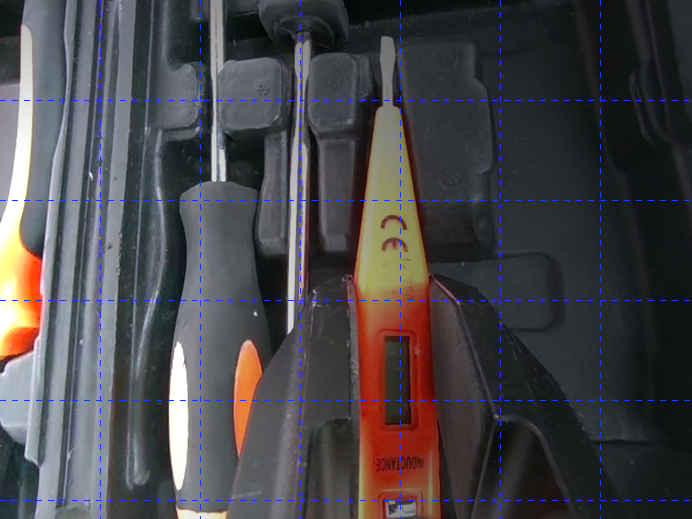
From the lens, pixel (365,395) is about 9 cm away.
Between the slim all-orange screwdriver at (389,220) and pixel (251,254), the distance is 3 cm.
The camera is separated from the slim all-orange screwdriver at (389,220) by 10 cm.
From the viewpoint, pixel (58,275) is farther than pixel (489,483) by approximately 4 cm.
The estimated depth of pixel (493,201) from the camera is 12 cm.
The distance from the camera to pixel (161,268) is 11 cm.
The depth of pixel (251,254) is 11 cm.
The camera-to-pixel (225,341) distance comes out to 10 cm.
